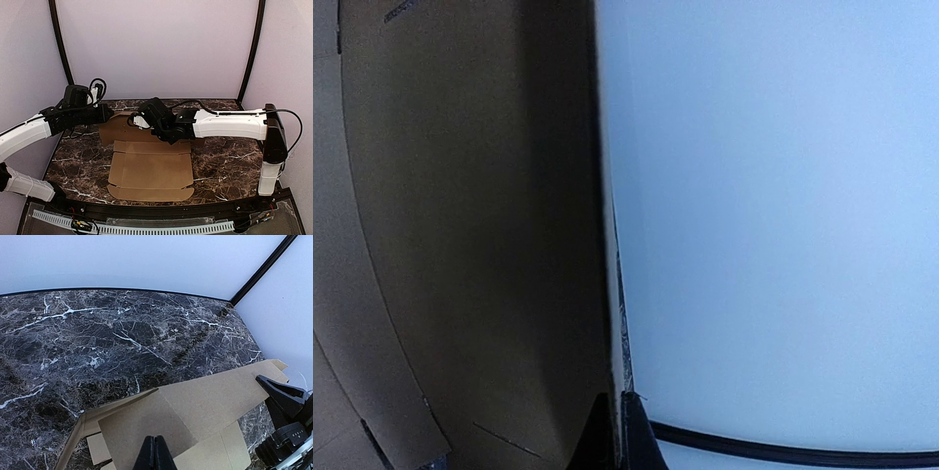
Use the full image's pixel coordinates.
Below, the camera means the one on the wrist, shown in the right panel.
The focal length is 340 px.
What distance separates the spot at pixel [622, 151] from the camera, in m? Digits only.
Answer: 0.533
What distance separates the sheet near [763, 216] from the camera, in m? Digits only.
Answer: 0.475
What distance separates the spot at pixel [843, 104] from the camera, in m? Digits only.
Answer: 0.369
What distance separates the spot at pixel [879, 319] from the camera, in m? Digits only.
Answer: 0.433
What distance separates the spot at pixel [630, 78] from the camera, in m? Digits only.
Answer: 0.484
